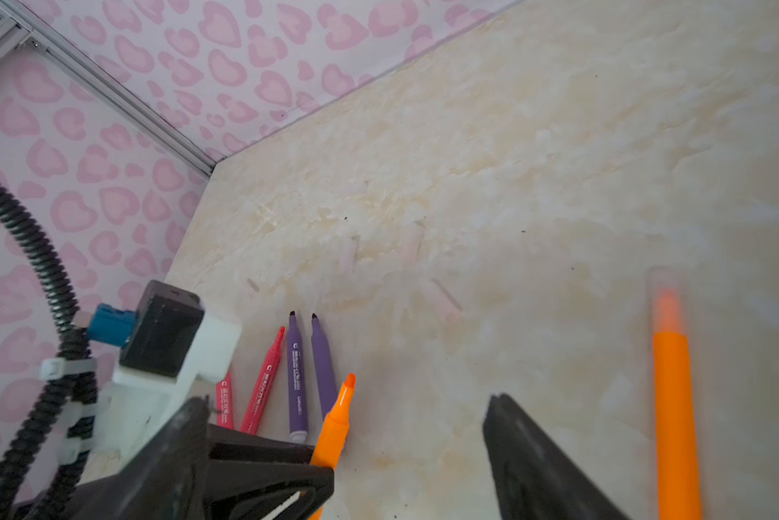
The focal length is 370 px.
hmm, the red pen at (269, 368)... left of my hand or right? left
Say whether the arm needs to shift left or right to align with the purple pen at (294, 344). left
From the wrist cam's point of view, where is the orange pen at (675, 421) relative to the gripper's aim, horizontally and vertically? 17.1 cm right, then 8.8 cm down
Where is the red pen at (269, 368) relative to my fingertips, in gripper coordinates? 7.6 cm left, then 22.7 cm down, then 21.2 cm forward
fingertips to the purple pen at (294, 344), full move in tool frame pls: 4.8 cm left, then 20.2 cm down, then 22.0 cm forward
